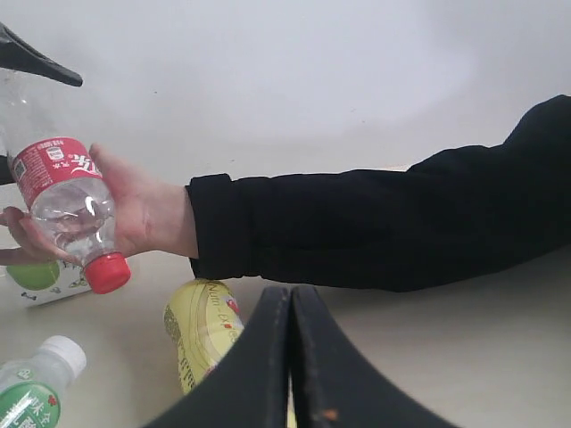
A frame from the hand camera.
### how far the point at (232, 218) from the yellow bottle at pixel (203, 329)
3 in

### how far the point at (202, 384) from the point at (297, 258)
12 in

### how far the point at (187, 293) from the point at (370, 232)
6 in

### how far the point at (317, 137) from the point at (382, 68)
5 in

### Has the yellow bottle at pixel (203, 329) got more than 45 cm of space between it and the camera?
no

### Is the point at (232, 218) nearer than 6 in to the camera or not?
no

